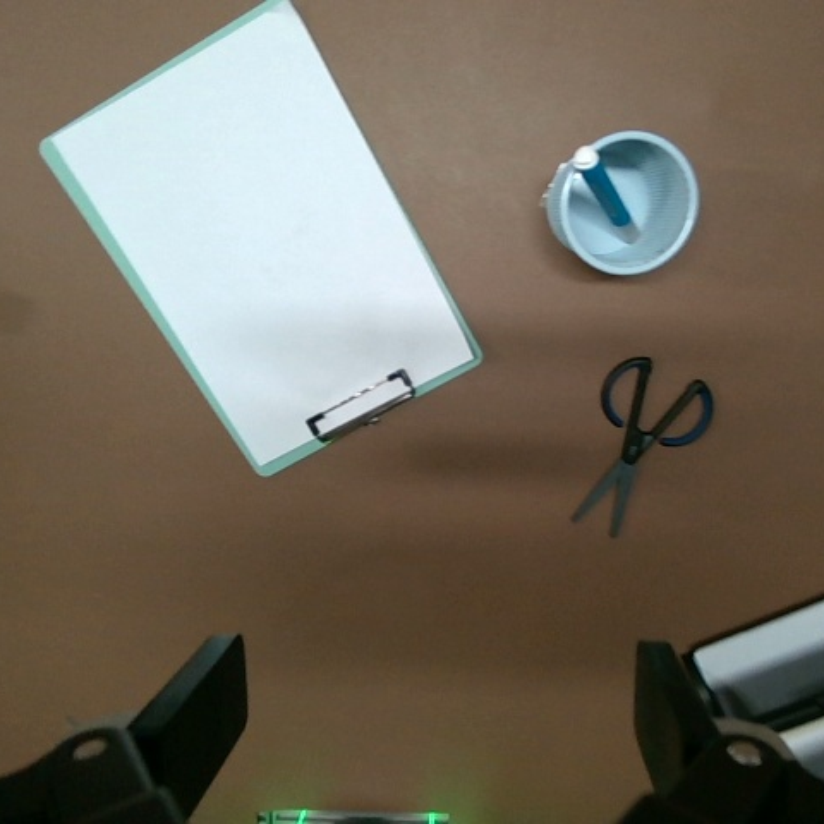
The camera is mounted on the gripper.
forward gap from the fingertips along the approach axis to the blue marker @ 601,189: 29.7cm
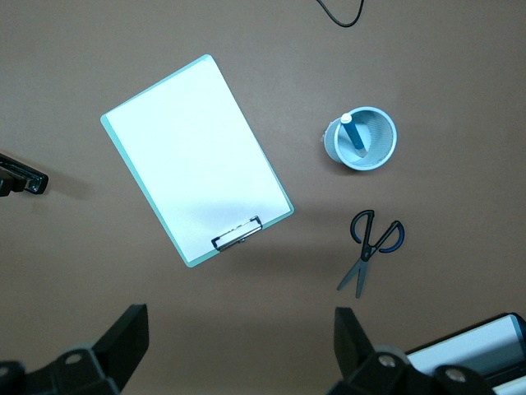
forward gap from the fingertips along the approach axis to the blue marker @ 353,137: 32.9cm
